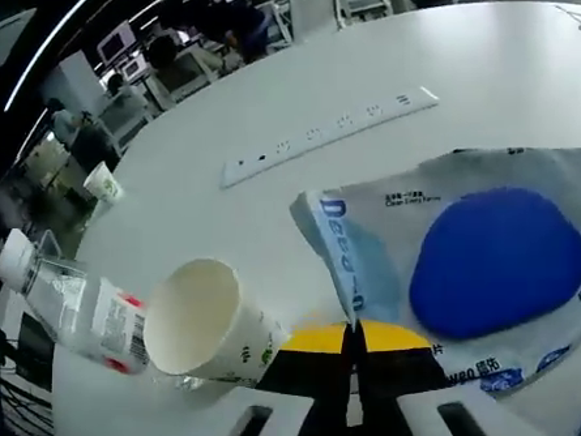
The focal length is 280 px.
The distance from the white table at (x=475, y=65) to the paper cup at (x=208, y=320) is forty-eight centimetres.
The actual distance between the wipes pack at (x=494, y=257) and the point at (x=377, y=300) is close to six centimetres.
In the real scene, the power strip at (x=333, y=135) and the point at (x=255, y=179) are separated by eleven centimetres, point to point.
